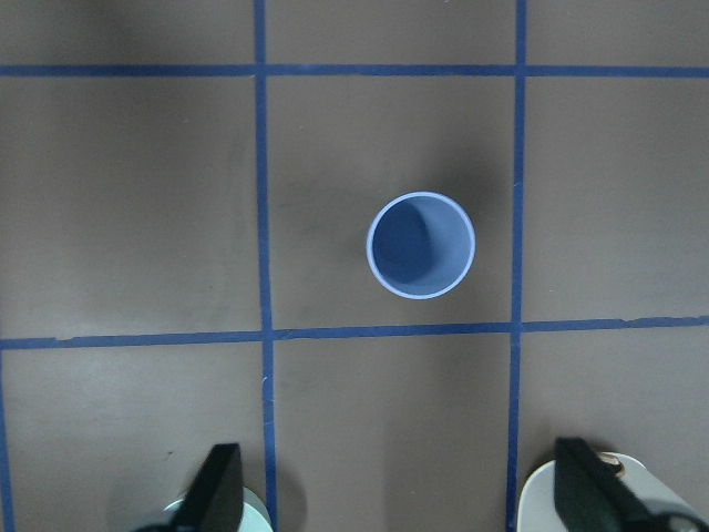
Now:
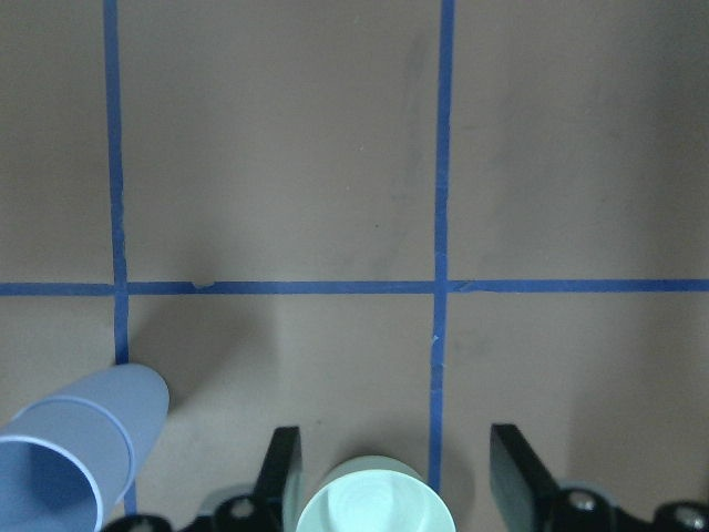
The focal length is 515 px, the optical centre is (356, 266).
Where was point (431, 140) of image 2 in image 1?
[253, 216]
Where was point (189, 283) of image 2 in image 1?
[53, 338]
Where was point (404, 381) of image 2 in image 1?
[241, 416]
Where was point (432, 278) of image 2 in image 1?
[260, 329]
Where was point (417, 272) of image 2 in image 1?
[247, 323]
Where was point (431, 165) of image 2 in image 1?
[254, 236]
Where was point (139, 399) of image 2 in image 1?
out of view
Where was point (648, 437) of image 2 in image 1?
[450, 455]
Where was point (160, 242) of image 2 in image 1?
[26, 305]
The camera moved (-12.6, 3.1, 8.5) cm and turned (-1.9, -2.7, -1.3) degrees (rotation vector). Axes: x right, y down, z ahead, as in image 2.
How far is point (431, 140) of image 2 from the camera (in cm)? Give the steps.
Same point in image 1: (253, 216)
Lens distortion: small
With the camera's turn undone = (253, 216) rotated by (1.9, 2.7, 1.3) degrees = (279, 197)
Disparity in x = 279 - 431 = -152 px
Pixels from centre = 279 - 356 = -77 px
Depth = (focal length × move right - pixels from centre × move ahead) / disparity = (515 × (-12.6) - (-77) × 8.5) / (-152) = (-6489 - (-654.5)) / (-152) = -5834.5 / (-152) = 38.4 cm
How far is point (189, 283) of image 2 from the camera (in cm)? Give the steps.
Same point in image 1: (53, 338)
Lens distortion: small
With the camera's turn undone = (53, 338) rotated by (1.9, 2.7, 1.3) degrees = (85, 313)
Disparity in x = 85 - 189 = -104 px
Pixels from centre = 85 - 356 = -271 px
Depth = (focal length × move right - pixels from centre × move ahead) / disparity = (515 × (-12.6) - (-271) × 8.5) / (-104) = (-6489 - (-2303.5)) / (-104) = -4185.5 / (-104) = 40.2 cm
